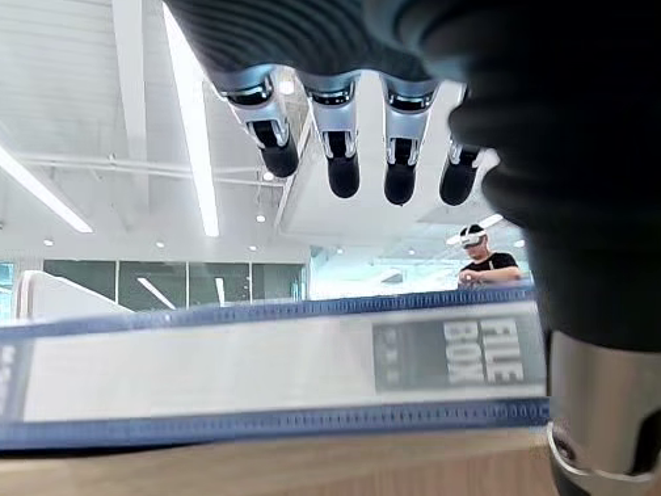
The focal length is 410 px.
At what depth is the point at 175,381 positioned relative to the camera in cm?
11.1

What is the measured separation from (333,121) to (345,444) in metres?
0.12

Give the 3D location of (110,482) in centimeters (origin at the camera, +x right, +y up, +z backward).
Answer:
(-5.8, -6.2, -10.9)

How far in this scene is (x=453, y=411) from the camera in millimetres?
96

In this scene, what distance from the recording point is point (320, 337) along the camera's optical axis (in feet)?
0.36

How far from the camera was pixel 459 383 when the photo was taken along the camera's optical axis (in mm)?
98

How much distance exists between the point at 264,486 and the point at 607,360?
10.0 cm

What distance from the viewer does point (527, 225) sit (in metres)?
0.06

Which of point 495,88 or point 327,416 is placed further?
point 327,416

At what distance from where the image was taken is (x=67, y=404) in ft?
0.37

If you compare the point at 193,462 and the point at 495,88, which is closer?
the point at 495,88

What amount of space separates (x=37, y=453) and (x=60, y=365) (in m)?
0.03

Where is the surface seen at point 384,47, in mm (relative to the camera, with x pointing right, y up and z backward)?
(11, 39, -86)

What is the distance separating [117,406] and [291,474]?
52 mm

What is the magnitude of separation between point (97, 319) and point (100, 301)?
0.82 meters

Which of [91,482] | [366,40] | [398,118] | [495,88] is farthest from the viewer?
[398,118]

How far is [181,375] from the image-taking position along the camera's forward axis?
11.1 centimetres

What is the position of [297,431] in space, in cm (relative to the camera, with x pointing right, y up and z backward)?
(-0.9, -4.6, -10.1)

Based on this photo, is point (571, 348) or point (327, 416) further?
point (327, 416)

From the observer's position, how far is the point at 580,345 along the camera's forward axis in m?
0.07

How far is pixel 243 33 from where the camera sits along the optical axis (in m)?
0.08

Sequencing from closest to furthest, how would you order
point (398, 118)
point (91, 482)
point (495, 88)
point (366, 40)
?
point (495, 88) → point (366, 40) → point (91, 482) → point (398, 118)

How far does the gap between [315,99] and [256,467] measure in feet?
0.40
